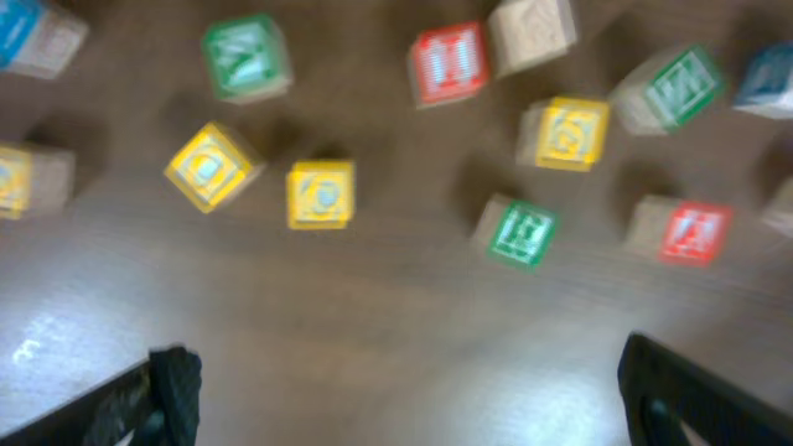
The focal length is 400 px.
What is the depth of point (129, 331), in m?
0.250
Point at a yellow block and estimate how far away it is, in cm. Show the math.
Position in the image: (321, 193)
Edges: (286, 194), (354, 194)
Size in pixels = 354 − 286 = 68 px
Actual size ≈ 3.5 cm
Depth = focal length × actual size / size in pixels = 400 × 3.5 / 68 = 20.6 cm
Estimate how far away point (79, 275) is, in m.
0.241
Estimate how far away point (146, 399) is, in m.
0.081
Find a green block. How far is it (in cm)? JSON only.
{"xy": [518, 232], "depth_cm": 21.8}
